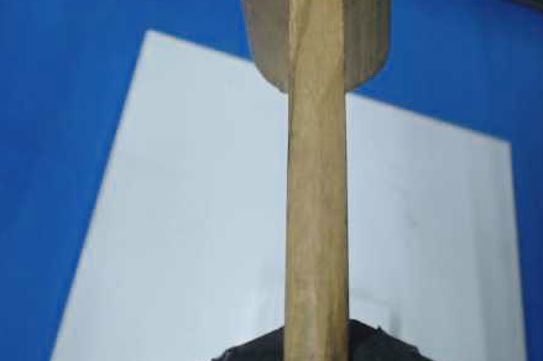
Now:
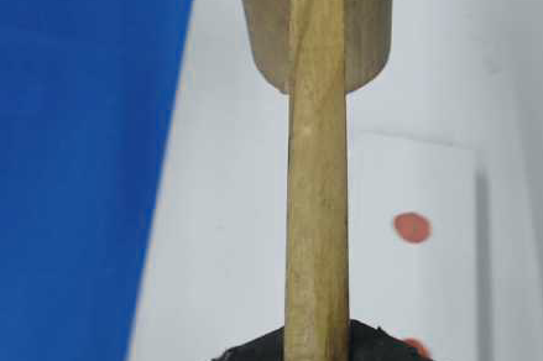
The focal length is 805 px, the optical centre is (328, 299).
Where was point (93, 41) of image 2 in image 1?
[19, 146]
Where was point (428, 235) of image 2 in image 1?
out of view
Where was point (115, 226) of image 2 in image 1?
[19, 351]
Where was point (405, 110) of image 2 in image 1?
hidden
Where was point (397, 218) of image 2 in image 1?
out of view
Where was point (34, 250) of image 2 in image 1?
out of view
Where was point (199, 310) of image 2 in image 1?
out of view
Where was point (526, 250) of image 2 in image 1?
out of view
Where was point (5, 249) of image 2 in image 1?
out of view
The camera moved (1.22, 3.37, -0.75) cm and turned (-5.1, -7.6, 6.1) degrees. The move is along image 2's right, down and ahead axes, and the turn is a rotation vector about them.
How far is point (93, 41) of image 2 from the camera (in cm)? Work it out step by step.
Same point in image 1: (19, 146)
Lens distortion: small
Without the rotation = (19, 146) rotated by (5.1, 7.6, -6.1) degrees = (114, 106)
Parallax in y = 106 - 41 = 65 px
Pixels from centre = 106 - 299 = -193 px
Depth = (focal length * move down - pixels from centre * move ahead) / parallax = (805 * 3.37 - (-193) * (-0.75)) / 65 = (2712.85 - 144.75) / 65 = 2568.1 / 65 = 39.5 cm
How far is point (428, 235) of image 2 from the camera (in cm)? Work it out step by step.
Same point in image 1: out of view, so can't triangulate
Depth by eye: about 34.7 cm
